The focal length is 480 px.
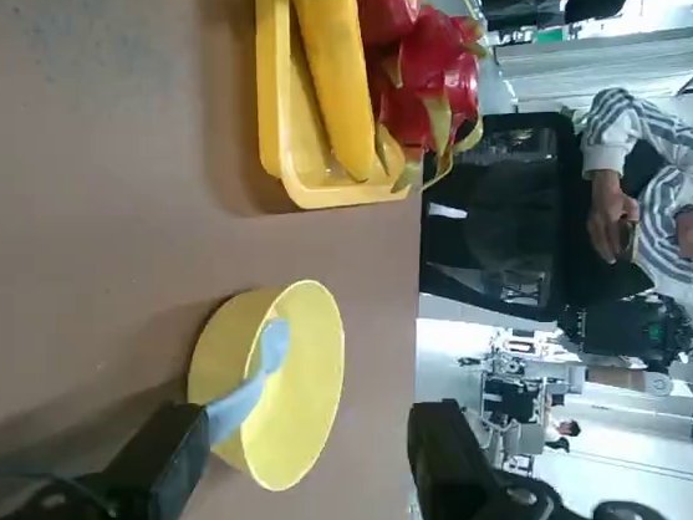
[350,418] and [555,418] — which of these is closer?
[350,418]

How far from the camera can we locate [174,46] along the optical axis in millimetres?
238

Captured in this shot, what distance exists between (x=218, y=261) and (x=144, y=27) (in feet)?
0.41

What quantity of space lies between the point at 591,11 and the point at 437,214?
500.6 centimetres

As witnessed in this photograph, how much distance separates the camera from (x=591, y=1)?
4.94 meters

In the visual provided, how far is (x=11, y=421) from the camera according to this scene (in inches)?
6.91

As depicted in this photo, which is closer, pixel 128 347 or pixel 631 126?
pixel 128 347

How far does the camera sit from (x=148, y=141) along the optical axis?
226 mm

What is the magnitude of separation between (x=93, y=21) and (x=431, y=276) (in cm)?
99.8

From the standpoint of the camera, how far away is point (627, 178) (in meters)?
1.07

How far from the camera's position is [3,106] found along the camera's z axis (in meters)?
0.17

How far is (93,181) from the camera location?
7.92 inches

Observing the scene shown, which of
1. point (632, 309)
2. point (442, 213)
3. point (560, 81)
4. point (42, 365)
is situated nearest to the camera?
point (42, 365)

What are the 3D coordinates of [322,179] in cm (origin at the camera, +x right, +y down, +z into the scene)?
(-1.8, -6.2, 37.3)

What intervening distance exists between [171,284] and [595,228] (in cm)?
101.0

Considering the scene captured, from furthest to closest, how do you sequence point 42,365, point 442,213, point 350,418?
point 442,213, point 350,418, point 42,365

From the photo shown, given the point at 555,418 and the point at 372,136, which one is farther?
the point at 555,418

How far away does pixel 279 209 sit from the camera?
1.095 ft

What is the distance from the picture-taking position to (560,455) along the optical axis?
18.199ft

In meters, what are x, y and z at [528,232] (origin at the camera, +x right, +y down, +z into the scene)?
(0.449, -0.069, 1.190)

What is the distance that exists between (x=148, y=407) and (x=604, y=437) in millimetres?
6572

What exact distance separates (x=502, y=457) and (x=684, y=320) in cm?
386.5

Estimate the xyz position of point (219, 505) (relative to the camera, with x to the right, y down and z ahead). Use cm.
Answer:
(-7.7, 15.0, 29.1)
